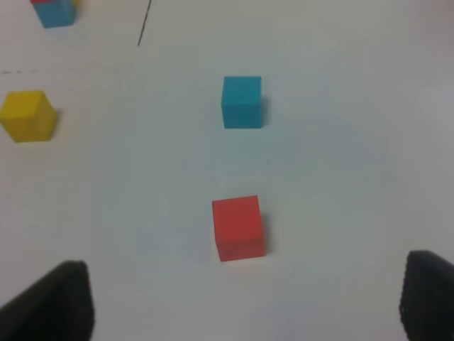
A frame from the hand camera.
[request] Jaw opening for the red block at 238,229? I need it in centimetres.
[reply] 3.9
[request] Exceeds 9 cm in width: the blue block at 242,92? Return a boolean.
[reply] false
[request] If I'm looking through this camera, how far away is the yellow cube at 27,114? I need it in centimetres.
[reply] 45.5
